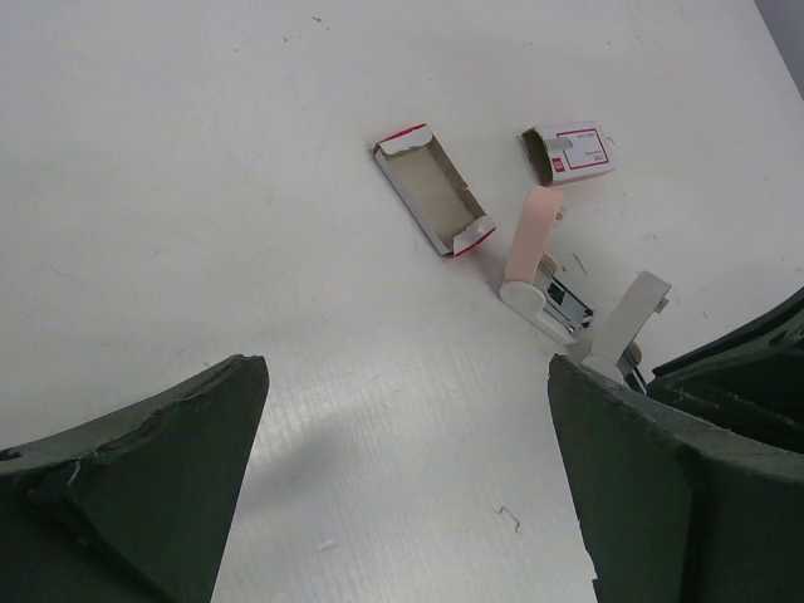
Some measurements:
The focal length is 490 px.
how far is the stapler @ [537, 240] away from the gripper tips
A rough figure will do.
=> 115 mm
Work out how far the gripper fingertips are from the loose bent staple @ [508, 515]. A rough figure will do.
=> 140 mm
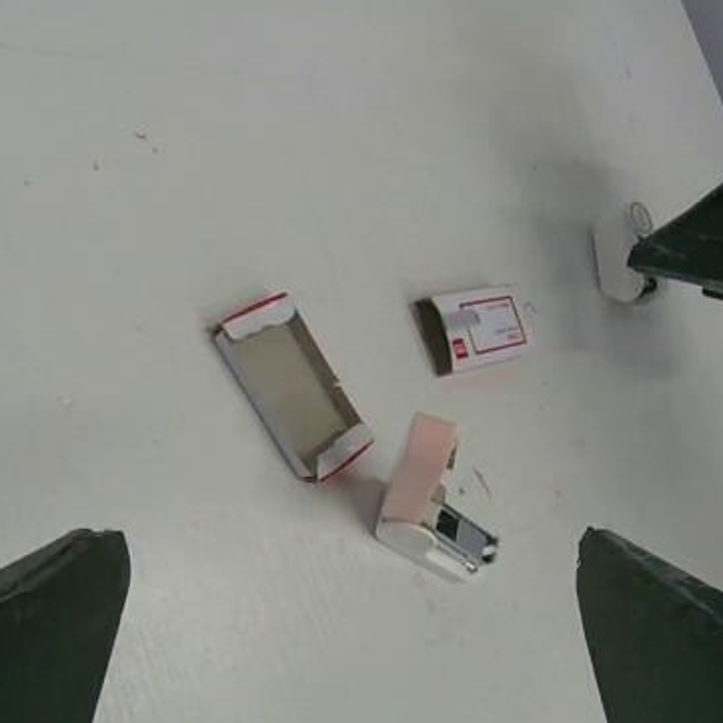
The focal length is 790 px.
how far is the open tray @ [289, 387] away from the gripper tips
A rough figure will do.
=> 184 mm
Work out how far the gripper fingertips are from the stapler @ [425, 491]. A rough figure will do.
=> 144 mm
